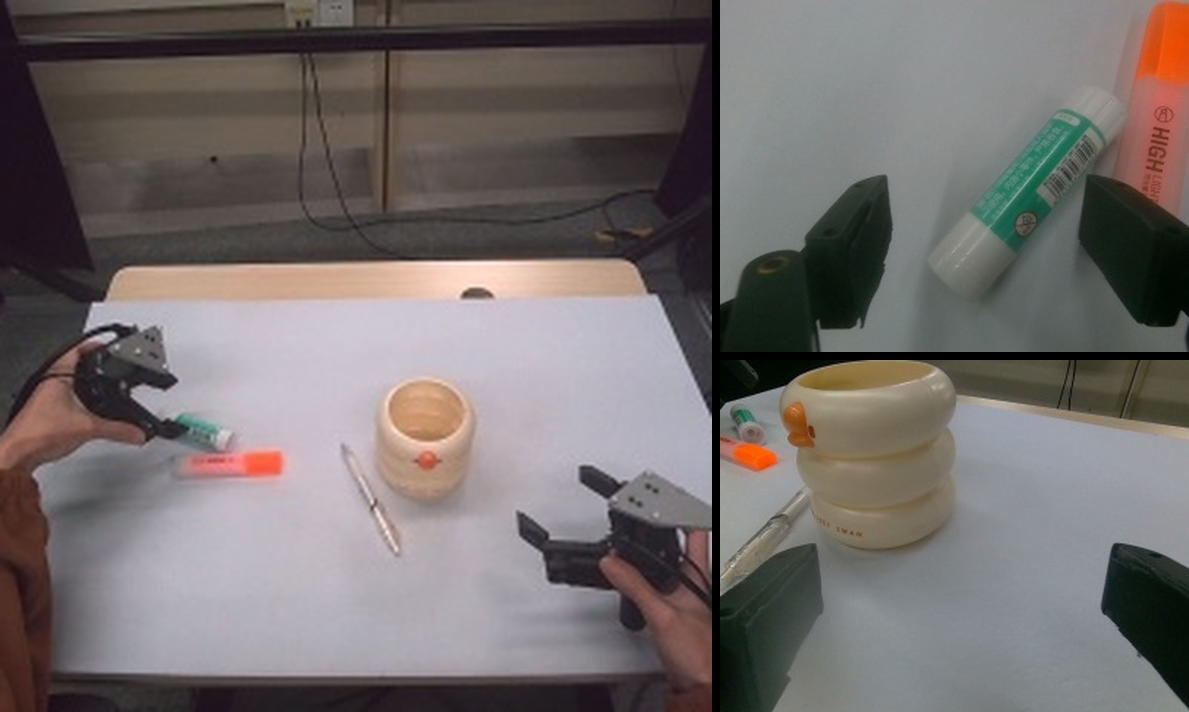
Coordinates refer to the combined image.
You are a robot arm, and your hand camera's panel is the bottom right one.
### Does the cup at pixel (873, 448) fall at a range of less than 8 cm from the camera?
no

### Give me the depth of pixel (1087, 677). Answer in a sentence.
The z-distance from the camera to pixel (1087, 677) is 14.2 cm.

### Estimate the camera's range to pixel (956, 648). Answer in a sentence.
The range from the camera to pixel (956, 648) is 15.3 cm.

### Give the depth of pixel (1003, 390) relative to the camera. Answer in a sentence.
The depth of pixel (1003, 390) is 141.0 cm.

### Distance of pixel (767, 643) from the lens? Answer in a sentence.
From the viewpoint of this photo, pixel (767, 643) is 6.2 cm away.

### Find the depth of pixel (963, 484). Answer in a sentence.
The estimated depth of pixel (963, 484) from the camera is 27.5 cm.

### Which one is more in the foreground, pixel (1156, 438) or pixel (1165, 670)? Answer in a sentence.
The nearer to the camera, of pixel (1156, 438) and pixel (1165, 670), is pixel (1165, 670).

